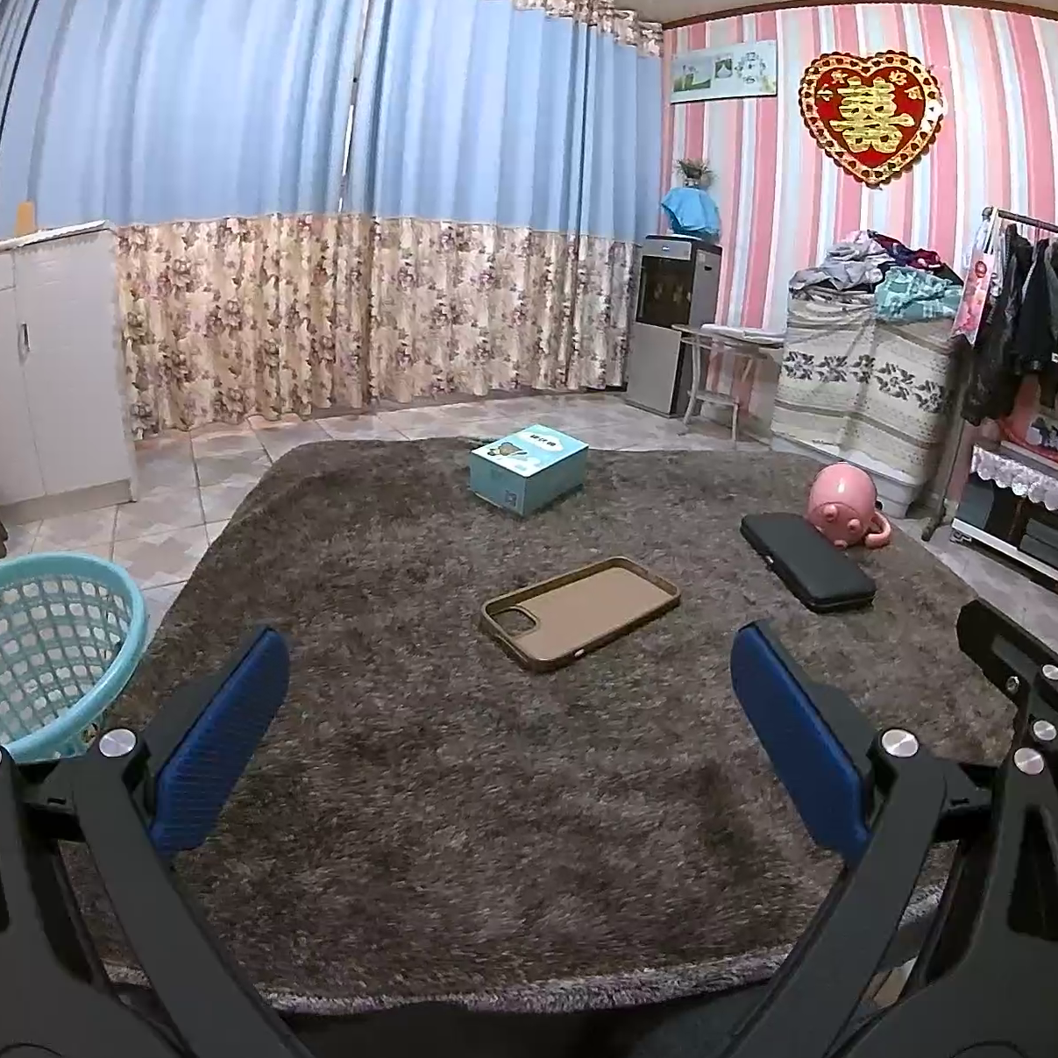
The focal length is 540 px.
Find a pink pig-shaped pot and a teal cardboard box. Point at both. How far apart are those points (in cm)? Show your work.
Pink pig-shaped pot: at (849, 507), depth ≈ 47.1 cm
Teal cardboard box: at (529, 468), depth ≈ 51.2 cm
Gap across the image ≈ 32.9 cm
Depth gap = 51.2 - 47.1 = 4.1 cm
Distance = √(gap across the image² + depth gap²) = √(32.9² + 4.1²) = 33.2 cm
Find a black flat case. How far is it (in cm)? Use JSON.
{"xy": [807, 560], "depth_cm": 43.6}
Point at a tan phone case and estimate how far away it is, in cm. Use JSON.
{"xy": [582, 613], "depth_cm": 38.3}
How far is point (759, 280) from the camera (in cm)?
262.9
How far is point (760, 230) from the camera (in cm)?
254.0
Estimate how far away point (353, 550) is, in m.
0.432
